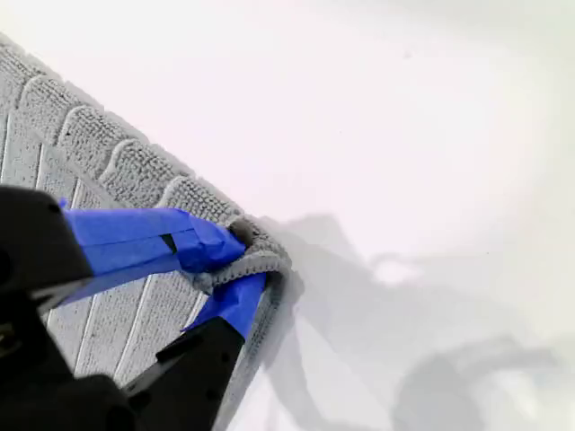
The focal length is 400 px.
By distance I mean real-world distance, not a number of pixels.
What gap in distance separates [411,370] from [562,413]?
0.046 metres

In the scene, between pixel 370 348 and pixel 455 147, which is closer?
pixel 455 147

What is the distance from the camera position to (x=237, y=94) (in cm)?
14.7

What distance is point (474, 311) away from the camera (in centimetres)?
12.7

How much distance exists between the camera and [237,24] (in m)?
0.140

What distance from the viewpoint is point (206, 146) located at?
15.9cm

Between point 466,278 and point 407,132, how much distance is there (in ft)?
0.160

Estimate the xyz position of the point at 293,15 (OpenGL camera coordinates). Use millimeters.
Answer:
(1, 64, -130)

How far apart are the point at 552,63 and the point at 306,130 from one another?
7.1 centimetres

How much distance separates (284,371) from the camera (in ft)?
0.554

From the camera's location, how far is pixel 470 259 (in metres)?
0.124

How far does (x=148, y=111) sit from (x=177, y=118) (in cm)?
1.5

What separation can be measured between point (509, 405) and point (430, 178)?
0.253ft

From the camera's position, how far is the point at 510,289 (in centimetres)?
12.1

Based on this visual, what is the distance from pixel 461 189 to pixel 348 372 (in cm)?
8.1

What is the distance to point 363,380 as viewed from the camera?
153 mm

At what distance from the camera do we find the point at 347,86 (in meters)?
0.128

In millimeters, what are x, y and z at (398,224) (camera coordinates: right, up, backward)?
(35, -3, -131)

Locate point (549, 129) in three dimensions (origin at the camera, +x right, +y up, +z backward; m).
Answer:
(0.068, 0.022, -0.107)
